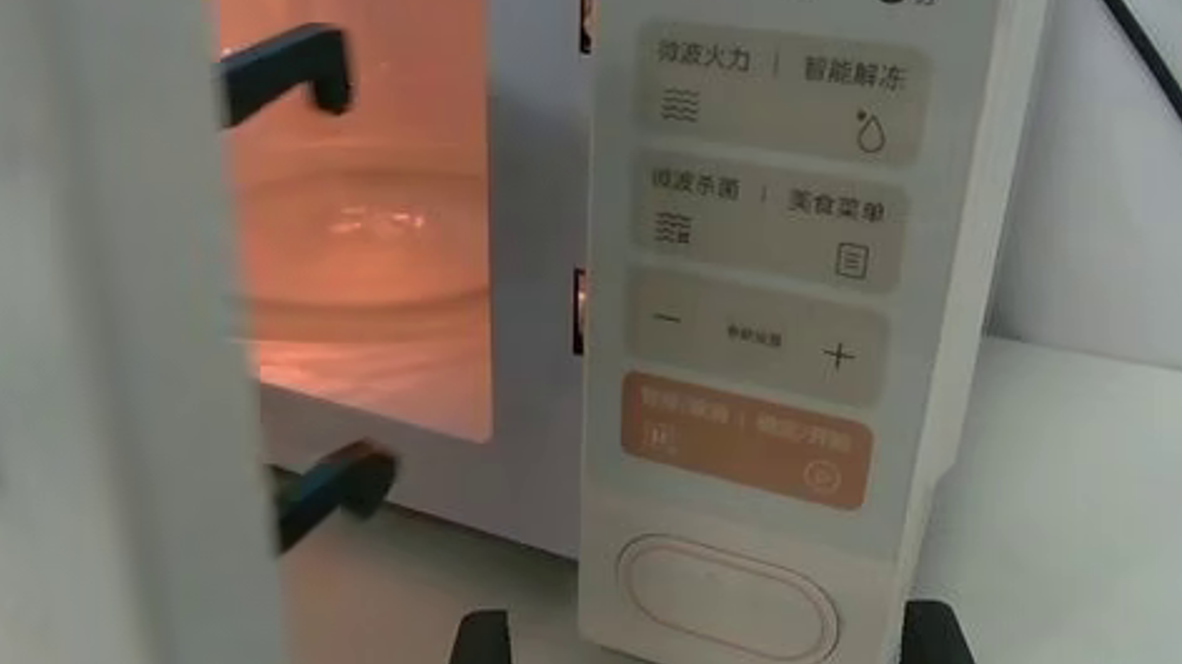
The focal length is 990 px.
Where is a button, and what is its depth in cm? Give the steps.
Location: (707, 592)
Edge pixels: (620, 565), (838, 634)
Size in the image = √((838 − 620)² + (634 − 565)²) = 229 px
Actual size ≈ 5.6 cm
Distance = focal length × actual size / size in the image = 990 × 5.6 / 229 = 24.2 cm
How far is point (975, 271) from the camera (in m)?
0.218
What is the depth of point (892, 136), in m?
0.187
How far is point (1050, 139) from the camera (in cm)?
46.4
